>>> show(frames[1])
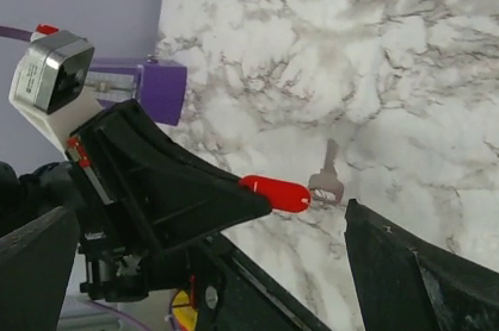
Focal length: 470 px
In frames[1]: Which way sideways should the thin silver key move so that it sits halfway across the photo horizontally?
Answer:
left
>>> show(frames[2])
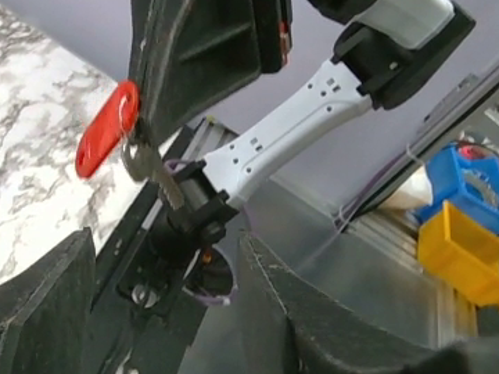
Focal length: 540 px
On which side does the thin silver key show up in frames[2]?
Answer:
left
